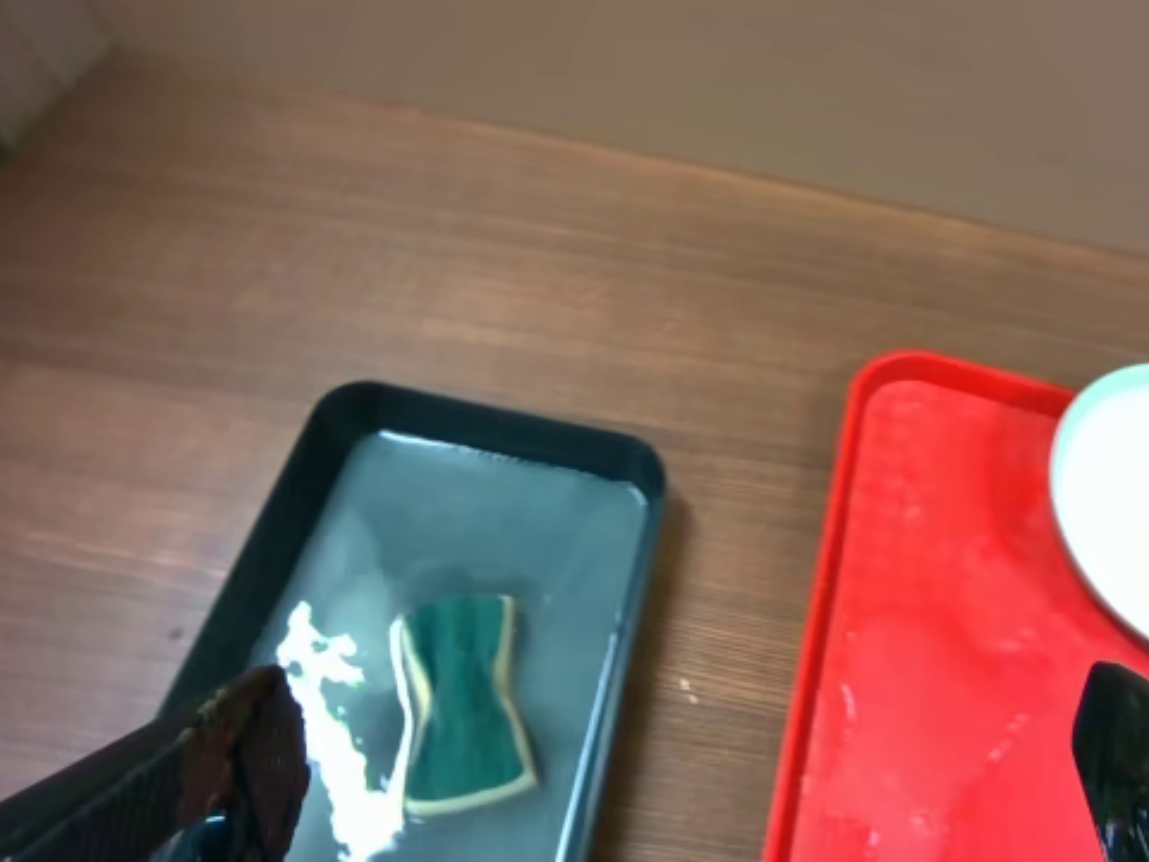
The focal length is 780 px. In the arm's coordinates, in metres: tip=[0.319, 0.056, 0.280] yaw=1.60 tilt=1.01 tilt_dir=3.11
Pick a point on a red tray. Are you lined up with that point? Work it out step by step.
Red tray: at (958, 626)
Going straight down, the gripper lands at: (626, 850)
Offset right in the picture ≈ 0.169 m
Offset up in the picture ≈ 0.107 m
Picture right, in the arm's axes = (cos(yaw), sin(yaw)) = (cos(1.60), sin(1.60)) = (-0.029, 1.000)
Picture up, in the arm's axes = (-sin(yaw), cos(yaw)) = (-1.000, -0.029)
Move = offset right × picture right + offset up × picture up = 0.169 × (-0.029, 1.000) + 0.107 × (-1.000, -0.029) = (-0.112, 0.166) m
Goal = tip + move = (0.319, 0.056) + (-0.112, 0.166) = (0.207, 0.222) m
Distance to move = √((-0.112)² + 0.166²) = 0.200 m
Lined up (within 0.02 m)? 0.200 ≥ 0.02, so no
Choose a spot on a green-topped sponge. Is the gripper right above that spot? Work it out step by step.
Green-topped sponge: at (467, 755)
Going straight down, the gripper lands at: (626, 850)
Offset right in the picture ≈ -0.070 m
Offset up in the picture ≈ 0.034 m
Picture right, in the arm's axes = (cos(yaw), sin(yaw)) = (cos(1.60), sin(1.60)) = (-0.029, 1.000)
Picture up, in the arm's axes = (-sin(yaw), cos(yaw)) = (-1.000, -0.029)
Move = offset right × picture right + offset up × picture up = -0.070 × (-0.029, 1.000) + 0.034 × (-1.000, -0.029) = (-0.032, -0.071) m
Goal = tip + move = (0.319, 0.056) + (-0.032, -0.071) = (0.287, -0.015) m
Distance to move = √((-0.032)² + (-0.071)²) = 0.078 m
Lined up (within 0.02 m)? 0.078 ≥ 0.02, so no
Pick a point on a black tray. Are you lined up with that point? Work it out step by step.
Black tray: at (441, 494)
Going straight down, the gripper lands at: (626, 850)
Offset right in the picture ≈ -0.107 m
Offset up in the picture ≈ 0.168 m
Picture right, in the arm's axes = (cos(yaw), sin(yaw)) = (cos(1.60), sin(1.60)) = (-0.029, 1.000)
Picture up, in the arm's axes = (-sin(yaw), cos(yaw)) = (-1.000, -0.029)
Move = offset right × picture right + offset up × picture up = -0.107 × (-0.029, 1.000) + 0.168 × (-1.000, -0.029) = (-0.165, -0.112) m
Goal = tip + move = (0.319, 0.056) + (-0.165, -0.112) = (0.154, -0.056) m
Distance to move = √((-0.165)² + (-0.112)²) = 0.199 m
Lined up (within 0.02 m)? 0.199 ≥ 0.02, so no
